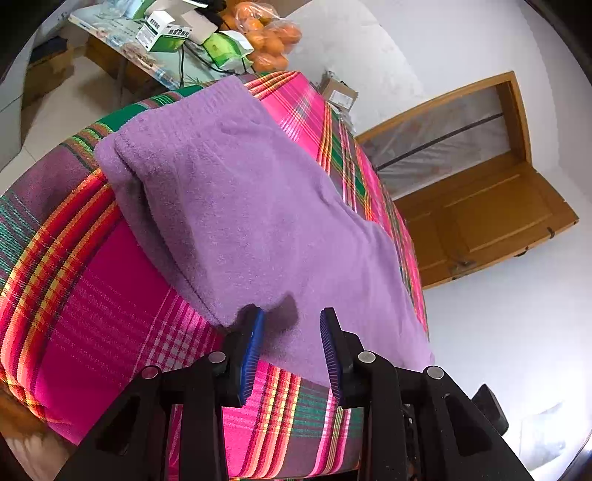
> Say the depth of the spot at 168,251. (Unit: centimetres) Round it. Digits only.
9
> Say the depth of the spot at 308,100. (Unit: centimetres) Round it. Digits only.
40
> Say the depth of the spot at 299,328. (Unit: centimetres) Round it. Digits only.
15
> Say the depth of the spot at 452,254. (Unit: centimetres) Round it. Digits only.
124
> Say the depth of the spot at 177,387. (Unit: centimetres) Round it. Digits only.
6
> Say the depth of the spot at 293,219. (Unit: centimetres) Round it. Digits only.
17
